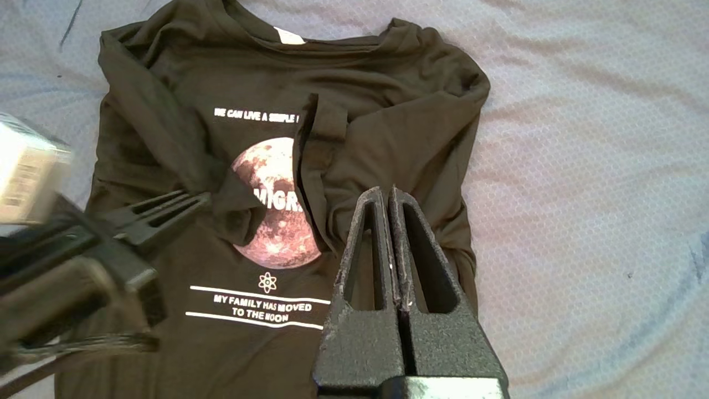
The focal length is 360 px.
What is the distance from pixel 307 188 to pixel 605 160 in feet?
1.037

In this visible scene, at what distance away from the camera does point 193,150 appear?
1.194 ft

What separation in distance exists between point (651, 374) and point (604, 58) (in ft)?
1.090

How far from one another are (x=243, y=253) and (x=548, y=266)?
12.55 inches

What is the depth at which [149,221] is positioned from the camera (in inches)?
9.80

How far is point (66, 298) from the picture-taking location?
19.9 centimetres

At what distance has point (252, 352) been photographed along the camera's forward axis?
36.1cm

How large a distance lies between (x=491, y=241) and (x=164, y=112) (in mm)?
362

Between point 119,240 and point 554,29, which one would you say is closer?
point 119,240

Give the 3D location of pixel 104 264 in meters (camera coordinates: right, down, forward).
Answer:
(-0.148, 0.037, 0.208)

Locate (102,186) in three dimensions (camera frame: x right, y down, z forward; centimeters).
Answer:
(-26.4, -1.5, 36.8)

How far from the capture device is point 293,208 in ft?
1.207

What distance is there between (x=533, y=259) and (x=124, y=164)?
43.9cm

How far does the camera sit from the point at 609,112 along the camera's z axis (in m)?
0.379

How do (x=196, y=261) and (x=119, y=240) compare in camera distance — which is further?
(x=196, y=261)

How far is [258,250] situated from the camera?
1.227 ft

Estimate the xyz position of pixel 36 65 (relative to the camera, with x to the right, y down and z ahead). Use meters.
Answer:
(-0.354, -0.150, 0.391)

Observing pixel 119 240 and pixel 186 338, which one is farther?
pixel 186 338

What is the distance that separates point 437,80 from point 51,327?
368 millimetres

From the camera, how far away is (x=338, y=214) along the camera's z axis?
352mm

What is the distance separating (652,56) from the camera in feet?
1.245
